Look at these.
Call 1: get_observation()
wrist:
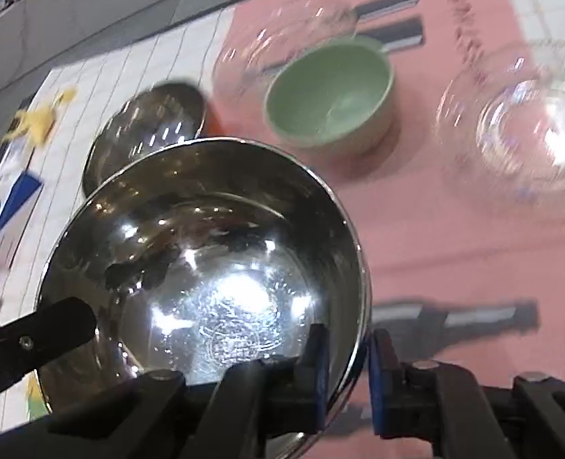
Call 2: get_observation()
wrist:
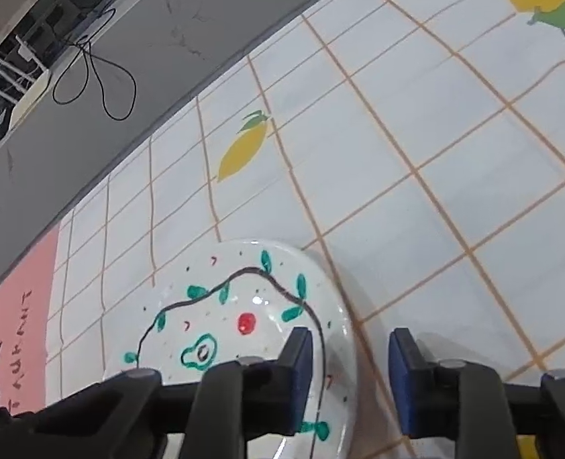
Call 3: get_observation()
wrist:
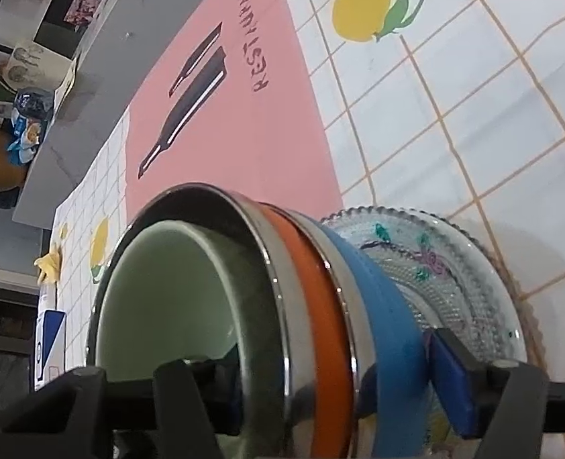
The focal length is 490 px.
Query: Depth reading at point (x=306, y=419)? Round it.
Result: 10 centimeters
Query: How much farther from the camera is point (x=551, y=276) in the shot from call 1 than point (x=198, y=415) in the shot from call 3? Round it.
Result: 19 centimeters
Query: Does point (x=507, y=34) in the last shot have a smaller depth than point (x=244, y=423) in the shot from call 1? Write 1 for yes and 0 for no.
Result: 0
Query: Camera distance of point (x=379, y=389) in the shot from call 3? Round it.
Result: 11 centimeters
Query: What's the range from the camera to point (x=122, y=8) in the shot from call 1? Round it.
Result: 167 centimeters
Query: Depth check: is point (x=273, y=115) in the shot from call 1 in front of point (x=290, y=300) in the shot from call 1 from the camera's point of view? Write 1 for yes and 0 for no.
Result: 0
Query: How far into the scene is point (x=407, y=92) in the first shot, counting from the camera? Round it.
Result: 38 centimeters
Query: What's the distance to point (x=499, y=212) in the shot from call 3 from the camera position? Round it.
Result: 20 centimeters
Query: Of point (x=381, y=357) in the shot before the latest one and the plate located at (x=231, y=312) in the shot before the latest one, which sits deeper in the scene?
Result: the plate located at (x=231, y=312) in the shot before the latest one
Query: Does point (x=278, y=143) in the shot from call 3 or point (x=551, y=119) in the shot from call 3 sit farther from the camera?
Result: point (x=278, y=143) in the shot from call 3
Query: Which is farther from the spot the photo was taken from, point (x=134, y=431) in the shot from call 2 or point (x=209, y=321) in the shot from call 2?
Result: point (x=209, y=321) in the shot from call 2
